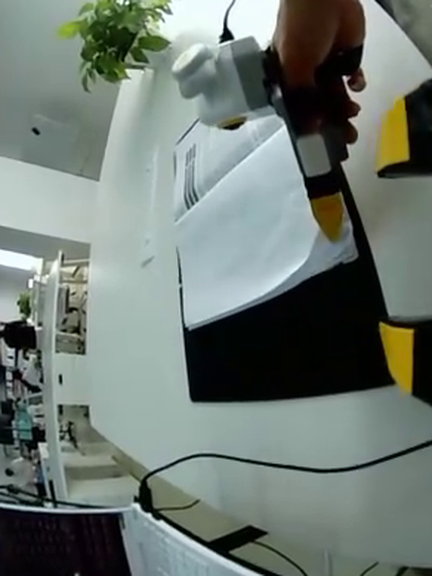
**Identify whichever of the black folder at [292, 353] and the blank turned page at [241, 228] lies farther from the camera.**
the blank turned page

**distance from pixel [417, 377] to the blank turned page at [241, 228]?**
approximately 33.0 centimetres

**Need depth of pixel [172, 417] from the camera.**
approximately 50.6 centimetres

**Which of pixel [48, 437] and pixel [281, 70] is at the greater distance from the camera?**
pixel [48, 437]

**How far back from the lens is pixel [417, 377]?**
approximately 7.6 centimetres

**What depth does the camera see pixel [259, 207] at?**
approximately 36.3 centimetres

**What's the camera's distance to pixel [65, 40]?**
approximately 183.3 centimetres

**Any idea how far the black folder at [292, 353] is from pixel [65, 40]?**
approximately 301.0 centimetres

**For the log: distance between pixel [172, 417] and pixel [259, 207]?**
approximately 37.5 centimetres

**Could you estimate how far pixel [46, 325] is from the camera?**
approximately 265.6 centimetres

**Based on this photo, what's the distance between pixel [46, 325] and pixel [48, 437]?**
approximately 115.6 centimetres

